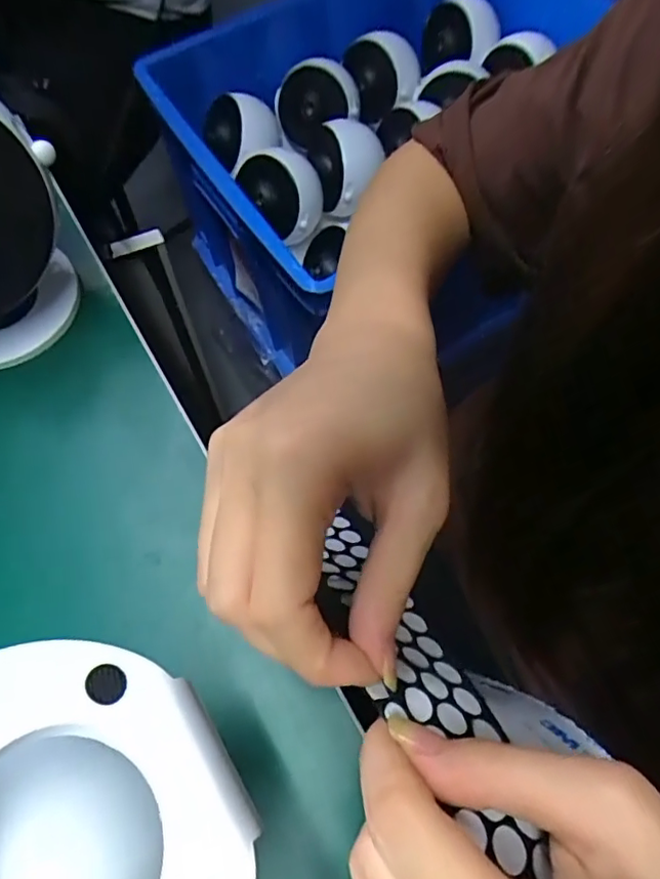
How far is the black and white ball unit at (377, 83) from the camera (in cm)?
81.0
